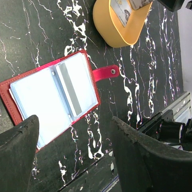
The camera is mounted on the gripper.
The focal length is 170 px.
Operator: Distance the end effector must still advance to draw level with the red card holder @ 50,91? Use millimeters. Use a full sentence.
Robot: The approach depth from the fingertips to the red card holder @ 50,91 is about 79 millimeters.
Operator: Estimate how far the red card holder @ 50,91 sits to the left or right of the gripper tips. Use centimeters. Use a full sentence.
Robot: The TCP must translate sideways to align with the red card holder @ 50,91, by 3.4 centimeters to the left.
